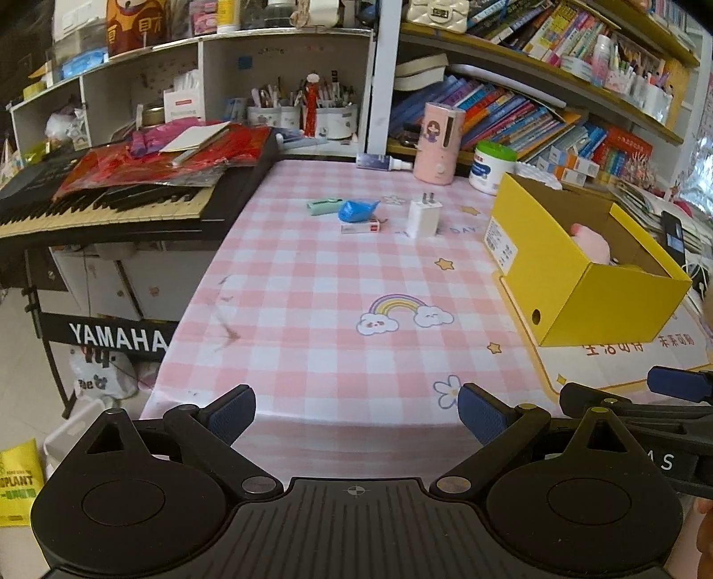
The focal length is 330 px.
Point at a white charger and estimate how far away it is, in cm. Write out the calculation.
Position in the image: (424, 218)
Edge pixels: (420, 238), (428, 193)
Apparent span = sqrt((428 - 420)^2 + (238 - 193)^2) = 46 px
Actual span: about 6.5 cm
Depth = focal length * actual span / apparent span = 330 * 6.5 / 46 = 46.6 cm
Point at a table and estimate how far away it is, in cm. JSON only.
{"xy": [312, 285], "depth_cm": 37.2}
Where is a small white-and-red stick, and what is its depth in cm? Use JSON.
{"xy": [361, 228], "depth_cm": 46.1}
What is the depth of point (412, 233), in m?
0.466
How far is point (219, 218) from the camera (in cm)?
46.0
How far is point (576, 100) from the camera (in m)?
0.670
